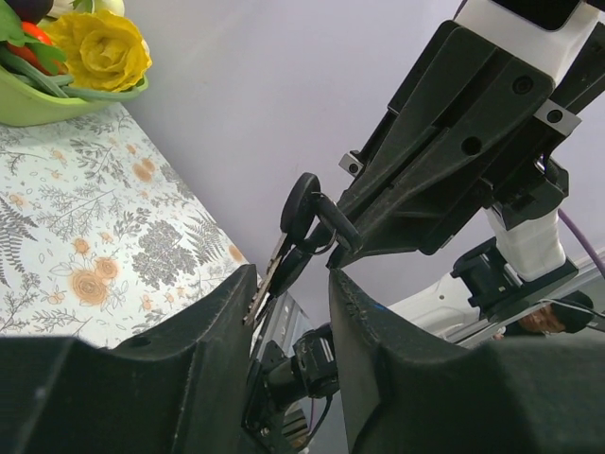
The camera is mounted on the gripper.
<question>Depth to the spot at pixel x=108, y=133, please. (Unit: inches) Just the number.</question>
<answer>24.5</answer>
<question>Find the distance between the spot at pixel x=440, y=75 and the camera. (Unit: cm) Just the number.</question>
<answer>16.7</answer>
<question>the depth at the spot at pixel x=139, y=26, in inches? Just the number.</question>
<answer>27.8</answer>
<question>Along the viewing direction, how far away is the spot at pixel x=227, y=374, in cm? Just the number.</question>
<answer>9.1</answer>
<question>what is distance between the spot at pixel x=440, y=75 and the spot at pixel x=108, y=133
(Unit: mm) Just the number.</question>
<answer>601</answer>
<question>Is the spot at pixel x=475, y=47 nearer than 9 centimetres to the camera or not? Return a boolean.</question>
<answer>false</answer>
